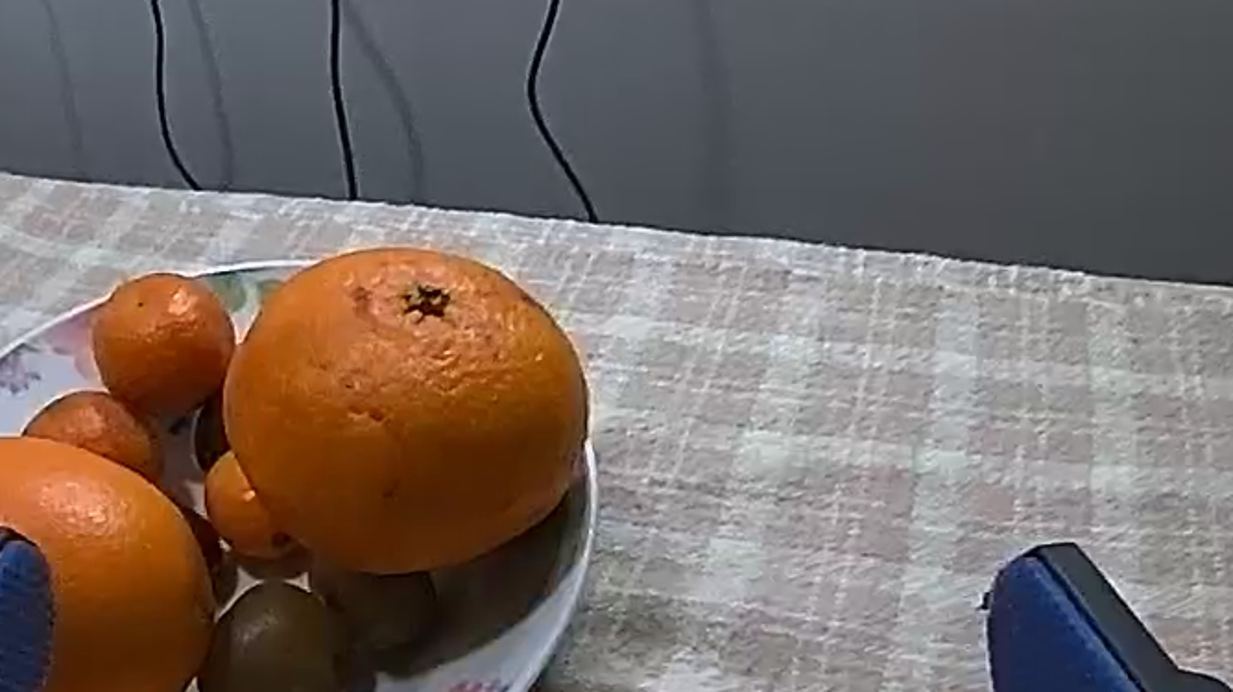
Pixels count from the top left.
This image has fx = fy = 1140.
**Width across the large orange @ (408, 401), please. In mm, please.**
65 millimetres

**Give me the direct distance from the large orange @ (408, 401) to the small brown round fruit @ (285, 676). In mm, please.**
63 millimetres

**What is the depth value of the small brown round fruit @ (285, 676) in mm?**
206 millimetres

